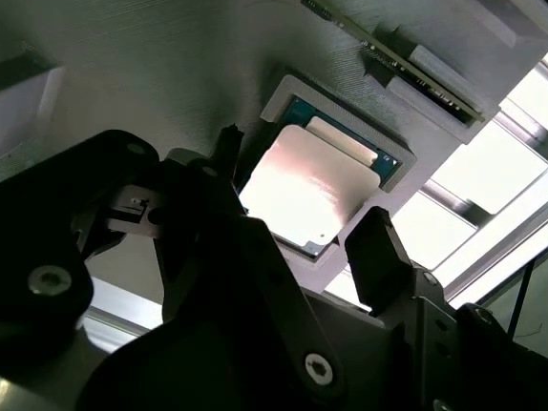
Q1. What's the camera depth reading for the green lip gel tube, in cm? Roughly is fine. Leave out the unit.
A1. green lip gel tube not found

Q2. Please give distance of point column 221, row 75 from the cpu at pixel column 321, row 192. [cm] Roughly is fine. Leave out the unit.
A2. 6

